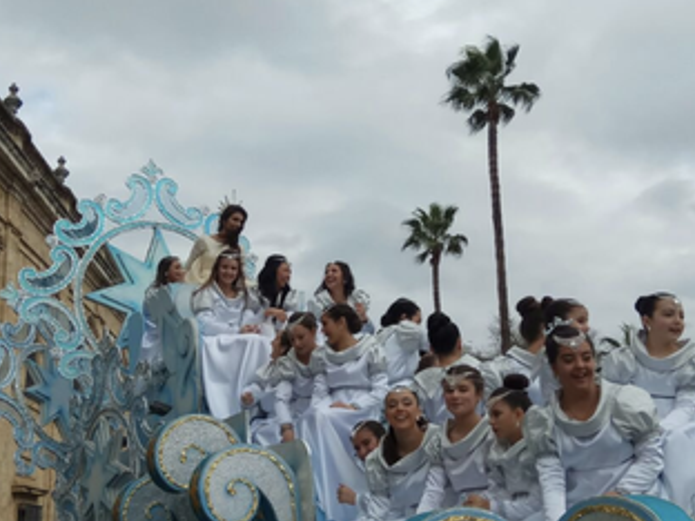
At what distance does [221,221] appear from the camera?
30.2 feet

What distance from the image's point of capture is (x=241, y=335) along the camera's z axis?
758 centimetres

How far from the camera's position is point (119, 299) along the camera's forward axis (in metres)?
9.24

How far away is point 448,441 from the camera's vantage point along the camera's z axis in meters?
4.97

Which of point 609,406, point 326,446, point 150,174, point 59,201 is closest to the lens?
point 609,406

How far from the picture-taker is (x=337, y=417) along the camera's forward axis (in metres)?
6.48

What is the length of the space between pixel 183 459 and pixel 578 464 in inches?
80.6

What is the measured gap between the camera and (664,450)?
4805 millimetres

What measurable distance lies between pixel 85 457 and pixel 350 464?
2120 mm

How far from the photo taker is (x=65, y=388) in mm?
8242

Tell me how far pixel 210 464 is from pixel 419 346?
3414 mm

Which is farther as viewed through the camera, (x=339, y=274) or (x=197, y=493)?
(x=339, y=274)

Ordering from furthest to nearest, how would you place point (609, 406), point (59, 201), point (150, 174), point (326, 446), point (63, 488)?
point (59, 201), point (150, 174), point (63, 488), point (326, 446), point (609, 406)

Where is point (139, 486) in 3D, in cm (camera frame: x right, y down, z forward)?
(-115, 125, 586)

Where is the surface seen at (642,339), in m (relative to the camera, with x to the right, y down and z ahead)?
(1.55, 0.42, 5.73)

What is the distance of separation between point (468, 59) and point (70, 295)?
60.0 feet

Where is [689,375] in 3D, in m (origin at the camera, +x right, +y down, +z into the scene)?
(1.71, 0.58, 5.48)

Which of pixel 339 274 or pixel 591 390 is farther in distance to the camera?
pixel 339 274

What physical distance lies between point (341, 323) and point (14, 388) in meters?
3.25

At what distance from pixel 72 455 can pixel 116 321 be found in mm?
18603

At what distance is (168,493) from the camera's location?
5.74 m

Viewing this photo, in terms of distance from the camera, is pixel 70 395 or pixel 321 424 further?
pixel 70 395

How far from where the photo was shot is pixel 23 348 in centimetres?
861
